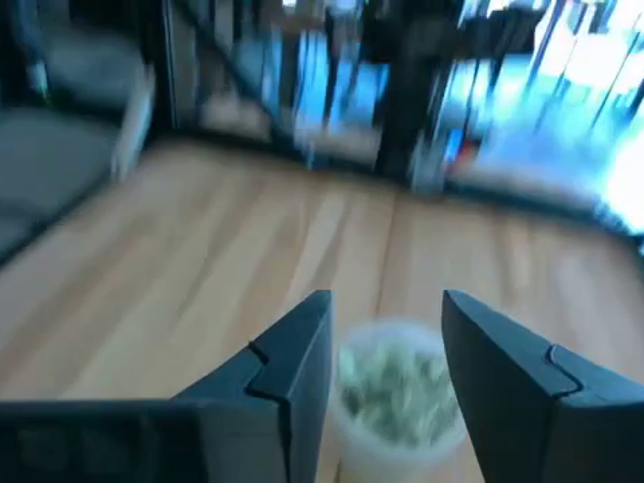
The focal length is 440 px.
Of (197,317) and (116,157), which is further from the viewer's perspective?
(116,157)

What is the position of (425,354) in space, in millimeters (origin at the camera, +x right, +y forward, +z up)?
(79, 325, -85)

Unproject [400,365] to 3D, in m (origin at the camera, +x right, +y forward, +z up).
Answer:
(0.056, 0.305, -0.087)

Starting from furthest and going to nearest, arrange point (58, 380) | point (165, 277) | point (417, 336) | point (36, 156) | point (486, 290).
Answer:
1. point (36, 156)
2. point (486, 290)
3. point (165, 277)
4. point (58, 380)
5. point (417, 336)

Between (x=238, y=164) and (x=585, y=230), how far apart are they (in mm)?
529

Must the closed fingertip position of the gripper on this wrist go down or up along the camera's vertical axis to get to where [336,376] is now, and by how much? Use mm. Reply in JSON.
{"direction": "down", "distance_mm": 72}

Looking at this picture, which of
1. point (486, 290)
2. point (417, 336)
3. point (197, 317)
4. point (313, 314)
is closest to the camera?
point (313, 314)

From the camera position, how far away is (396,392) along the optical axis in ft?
0.943

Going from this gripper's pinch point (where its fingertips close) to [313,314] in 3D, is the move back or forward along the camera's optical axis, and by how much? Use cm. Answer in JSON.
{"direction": "back", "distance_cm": 1.7}

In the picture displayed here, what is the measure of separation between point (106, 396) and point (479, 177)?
0.565m

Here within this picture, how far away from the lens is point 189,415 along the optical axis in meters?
0.037

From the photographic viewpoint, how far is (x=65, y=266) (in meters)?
0.465

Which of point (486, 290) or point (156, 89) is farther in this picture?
point (156, 89)

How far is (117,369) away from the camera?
0.377 meters

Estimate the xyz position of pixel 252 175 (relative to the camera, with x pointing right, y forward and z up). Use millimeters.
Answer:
(-99, 646, 97)

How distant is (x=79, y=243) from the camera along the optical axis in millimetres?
494

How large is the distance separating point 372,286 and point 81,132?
519 mm

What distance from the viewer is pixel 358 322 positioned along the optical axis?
1.446 feet

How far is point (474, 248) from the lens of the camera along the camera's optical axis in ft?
1.827

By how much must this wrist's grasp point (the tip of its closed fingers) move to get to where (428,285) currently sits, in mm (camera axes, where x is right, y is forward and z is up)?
(104, 387, -32)

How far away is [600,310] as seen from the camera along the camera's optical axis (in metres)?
0.487

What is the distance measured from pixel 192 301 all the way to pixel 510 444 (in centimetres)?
40.8

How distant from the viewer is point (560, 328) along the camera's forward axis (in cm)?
46.0

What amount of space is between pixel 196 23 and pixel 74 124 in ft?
0.897

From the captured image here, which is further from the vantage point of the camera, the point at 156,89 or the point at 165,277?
the point at 156,89

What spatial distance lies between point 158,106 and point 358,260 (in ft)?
1.284

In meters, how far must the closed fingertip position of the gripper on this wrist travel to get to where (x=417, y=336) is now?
0.233
